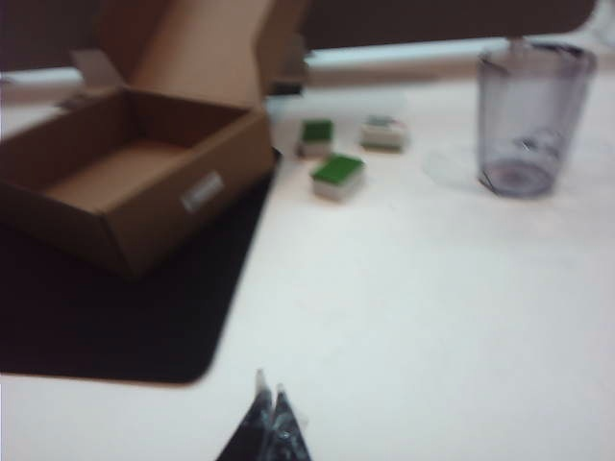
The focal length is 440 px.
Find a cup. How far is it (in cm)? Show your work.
Pixel: (530, 117)
Edge pixels: (522, 198), (540, 43)
Span in the image = √((540 − 522)² + (198 − 43)²) = 156 px
Physical span ≈ 12.4 cm
Depth = focal length × physical span / span in the image = 440 × 12.4 / 156 = 35.0 cm
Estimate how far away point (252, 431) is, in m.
0.082
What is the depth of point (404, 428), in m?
0.218
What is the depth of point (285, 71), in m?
0.689
